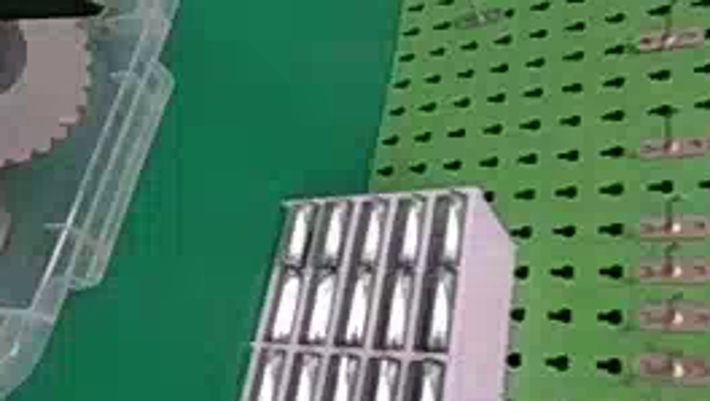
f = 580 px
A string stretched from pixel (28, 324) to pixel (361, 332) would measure 31.6 centimetres.
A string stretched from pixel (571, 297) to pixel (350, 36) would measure 45.0 centimetres.
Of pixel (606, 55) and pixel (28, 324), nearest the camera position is pixel (28, 324).
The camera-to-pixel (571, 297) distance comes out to 60.7 centimetres.
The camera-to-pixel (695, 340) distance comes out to 53.0 centimetres.
